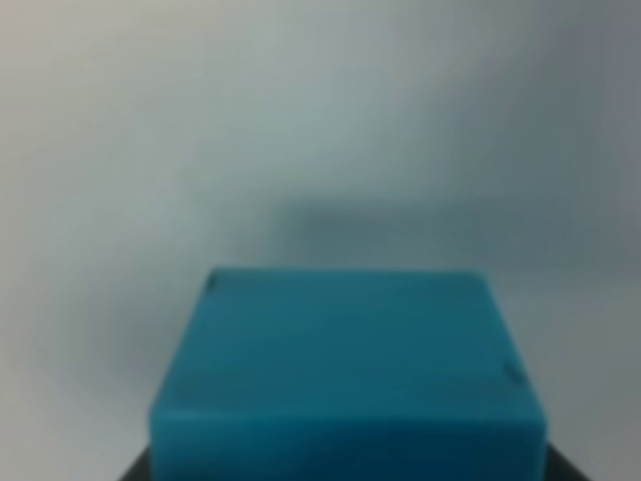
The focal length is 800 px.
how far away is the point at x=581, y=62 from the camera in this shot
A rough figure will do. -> 14 cm
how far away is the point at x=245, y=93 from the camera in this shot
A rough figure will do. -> 14 cm
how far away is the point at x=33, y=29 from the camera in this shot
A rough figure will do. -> 13 cm
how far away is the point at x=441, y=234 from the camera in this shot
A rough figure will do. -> 15 cm
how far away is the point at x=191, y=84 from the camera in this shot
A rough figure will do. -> 14 cm
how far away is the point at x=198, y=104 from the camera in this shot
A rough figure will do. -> 14 cm
